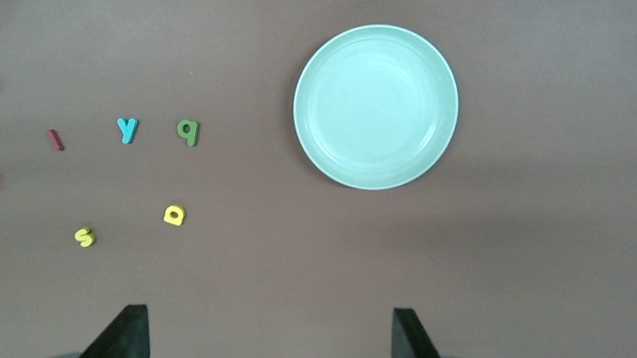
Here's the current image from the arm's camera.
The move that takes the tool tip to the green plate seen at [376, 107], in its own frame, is 11 centimeters right, 9 centimeters up and 37 centimeters forward.
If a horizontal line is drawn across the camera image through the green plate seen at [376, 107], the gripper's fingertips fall below it.
